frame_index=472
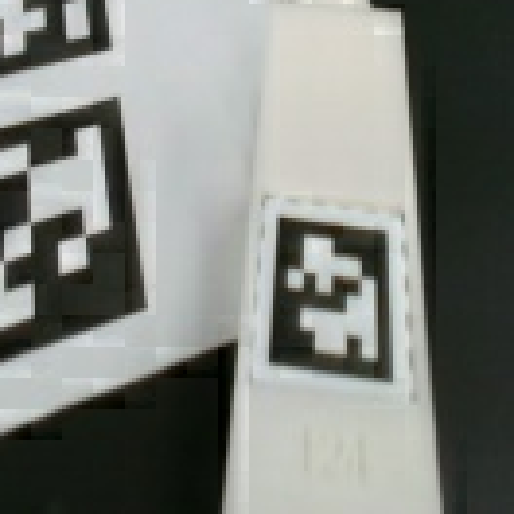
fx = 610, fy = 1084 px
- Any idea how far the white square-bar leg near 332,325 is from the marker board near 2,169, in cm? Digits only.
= 10.1
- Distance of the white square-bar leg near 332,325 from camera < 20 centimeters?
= yes
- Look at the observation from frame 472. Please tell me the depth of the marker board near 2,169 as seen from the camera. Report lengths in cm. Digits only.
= 16.2
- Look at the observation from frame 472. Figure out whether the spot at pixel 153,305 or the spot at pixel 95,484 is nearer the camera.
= spot at pixel 95,484
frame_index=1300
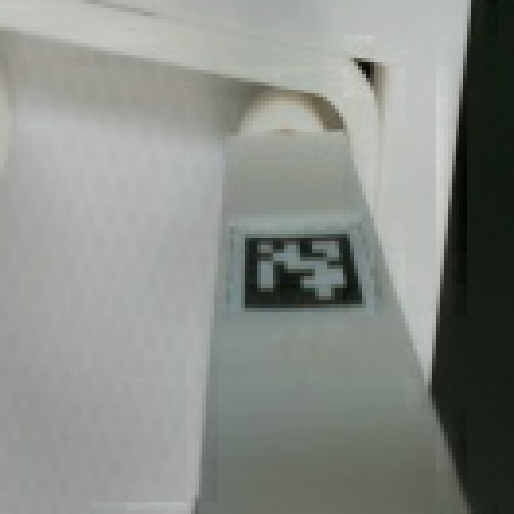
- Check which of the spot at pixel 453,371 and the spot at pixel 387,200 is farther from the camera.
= spot at pixel 453,371
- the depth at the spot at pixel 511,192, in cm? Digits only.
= 19.9
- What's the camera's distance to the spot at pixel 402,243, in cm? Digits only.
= 17.3
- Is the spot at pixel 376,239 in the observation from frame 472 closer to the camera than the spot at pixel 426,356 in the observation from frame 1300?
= yes
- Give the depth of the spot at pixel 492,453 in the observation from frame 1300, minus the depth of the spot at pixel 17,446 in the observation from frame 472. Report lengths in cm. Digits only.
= 8.8
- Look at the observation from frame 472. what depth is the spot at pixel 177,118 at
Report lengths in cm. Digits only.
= 17.2
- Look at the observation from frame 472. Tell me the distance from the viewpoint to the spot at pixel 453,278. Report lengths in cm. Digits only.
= 14.6
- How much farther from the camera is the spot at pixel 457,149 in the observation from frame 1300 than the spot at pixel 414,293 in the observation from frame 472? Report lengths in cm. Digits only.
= 9.5
